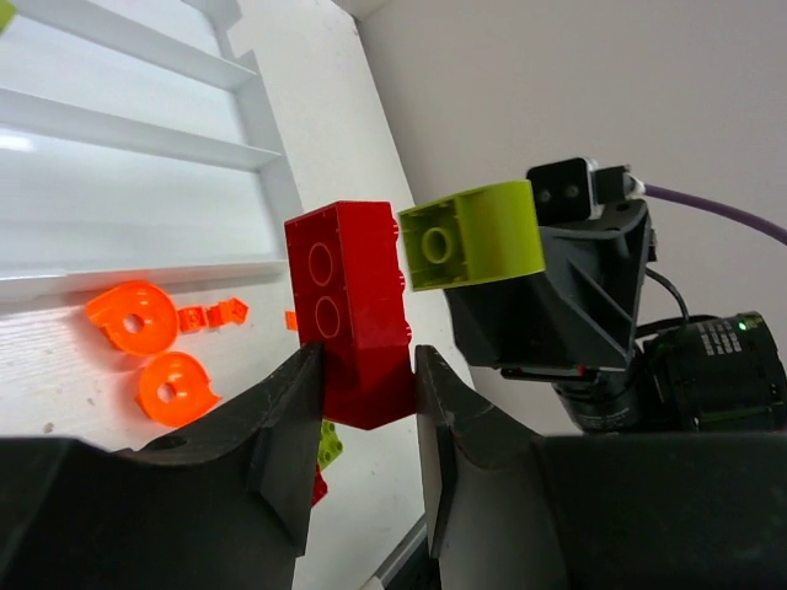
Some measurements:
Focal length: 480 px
<question>Cropping away the half of the image without the translucent orange round lego at (176, 377), which half would be kept, left or right?</question>
<answer>left</answer>
<question>If I tell a helper to swap the translucent orange round lego at (176, 377) with the lime green brick at (476, 236), in which direction would they carry the translucent orange round lego at (176, 377) across the image, left or right?</question>
<answer>right</answer>
<question>If a robot cleared objects in order of distance from the camera, farthest first, would the lime green brick at (476, 236) be cleared before the translucent orange round lego at (176, 377)?</question>
<answer>no</answer>
